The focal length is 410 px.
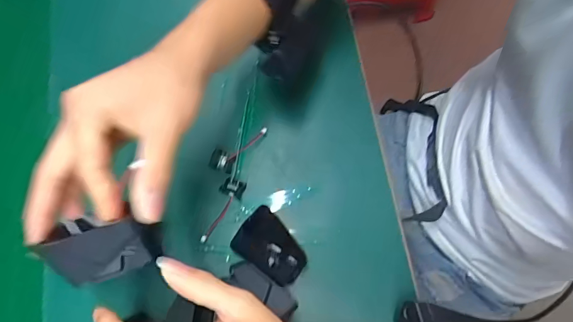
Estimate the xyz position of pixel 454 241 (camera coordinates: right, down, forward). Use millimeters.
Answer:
(199, 95, 482)

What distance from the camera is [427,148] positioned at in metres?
0.51

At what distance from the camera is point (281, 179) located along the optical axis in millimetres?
408

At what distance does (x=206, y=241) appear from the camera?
1.276 feet

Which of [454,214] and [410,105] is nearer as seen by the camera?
[454,214]

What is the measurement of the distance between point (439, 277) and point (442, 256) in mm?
25

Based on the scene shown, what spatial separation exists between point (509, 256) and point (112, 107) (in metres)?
0.42

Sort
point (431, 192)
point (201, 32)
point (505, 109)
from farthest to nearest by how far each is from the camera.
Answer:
1. point (431, 192)
2. point (505, 109)
3. point (201, 32)

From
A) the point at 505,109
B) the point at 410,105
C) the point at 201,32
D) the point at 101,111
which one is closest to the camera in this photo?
the point at 101,111

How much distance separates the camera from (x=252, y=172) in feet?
1.34

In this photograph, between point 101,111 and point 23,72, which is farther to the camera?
point 23,72

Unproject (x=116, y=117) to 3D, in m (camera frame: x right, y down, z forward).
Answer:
(-0.102, -0.026, 0.245)

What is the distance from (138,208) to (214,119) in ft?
0.84

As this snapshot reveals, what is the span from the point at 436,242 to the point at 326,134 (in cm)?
19.4

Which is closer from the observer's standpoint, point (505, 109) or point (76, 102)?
point (76, 102)

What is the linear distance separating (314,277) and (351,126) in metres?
0.17

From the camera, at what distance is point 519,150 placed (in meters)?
0.37

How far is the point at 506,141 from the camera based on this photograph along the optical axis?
0.38 meters

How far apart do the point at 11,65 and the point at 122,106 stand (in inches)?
19.91

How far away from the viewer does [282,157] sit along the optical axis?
0.42m

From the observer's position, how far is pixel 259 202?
0.40 meters

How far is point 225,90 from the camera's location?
1.517ft

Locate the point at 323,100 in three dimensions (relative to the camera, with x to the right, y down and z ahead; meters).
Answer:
(0.040, -0.065, 0.441)
